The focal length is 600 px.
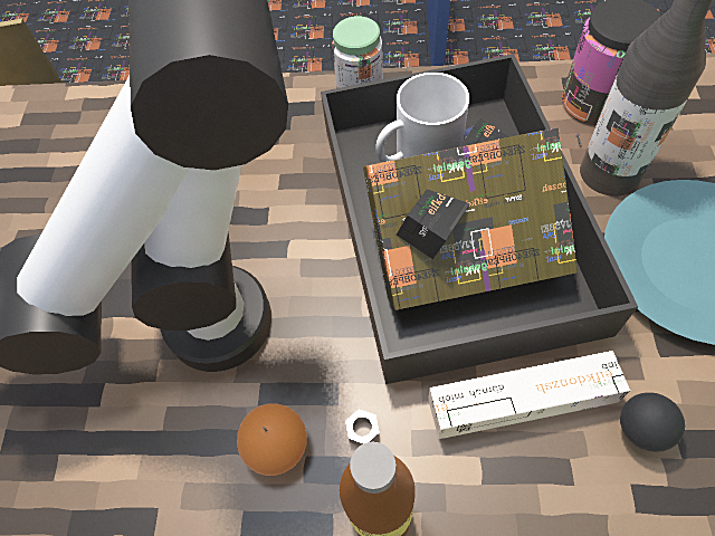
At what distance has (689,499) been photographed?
58.6 centimetres

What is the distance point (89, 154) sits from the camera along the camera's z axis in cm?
43.2

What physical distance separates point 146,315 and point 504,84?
0.569 metres

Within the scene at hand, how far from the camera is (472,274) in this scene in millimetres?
650

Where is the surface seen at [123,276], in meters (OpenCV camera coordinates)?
(-0.295, 0.011, 0.749)

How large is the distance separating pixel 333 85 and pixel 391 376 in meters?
0.467

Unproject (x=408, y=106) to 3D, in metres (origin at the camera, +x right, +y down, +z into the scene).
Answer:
(0.065, -0.208, 0.777)

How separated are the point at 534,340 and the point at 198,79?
0.440 m

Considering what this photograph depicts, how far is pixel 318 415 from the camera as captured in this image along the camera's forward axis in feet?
2.121

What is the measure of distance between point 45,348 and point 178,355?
5.79 inches

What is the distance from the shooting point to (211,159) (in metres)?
0.397

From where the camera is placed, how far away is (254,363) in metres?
0.681

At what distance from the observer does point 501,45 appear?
7.291 feet

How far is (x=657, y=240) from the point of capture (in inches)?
28.56

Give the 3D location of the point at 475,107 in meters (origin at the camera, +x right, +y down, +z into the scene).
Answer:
(0.165, -0.225, 0.850)

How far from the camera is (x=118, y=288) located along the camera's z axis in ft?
2.428

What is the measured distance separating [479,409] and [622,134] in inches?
13.69

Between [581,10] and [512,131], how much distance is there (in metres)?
1.778
